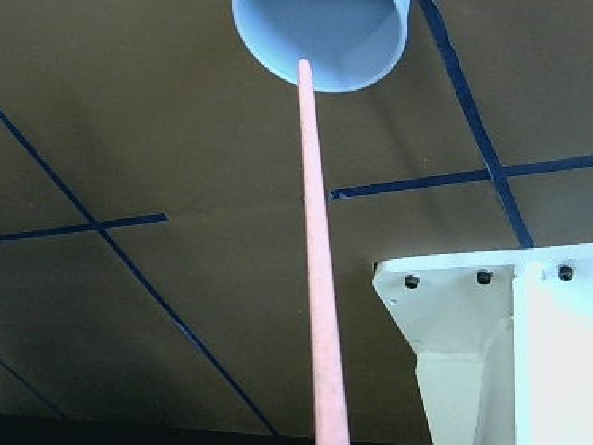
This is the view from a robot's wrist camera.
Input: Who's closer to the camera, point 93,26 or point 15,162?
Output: point 93,26
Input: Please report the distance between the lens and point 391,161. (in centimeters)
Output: 54 cm
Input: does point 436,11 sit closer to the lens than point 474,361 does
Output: yes
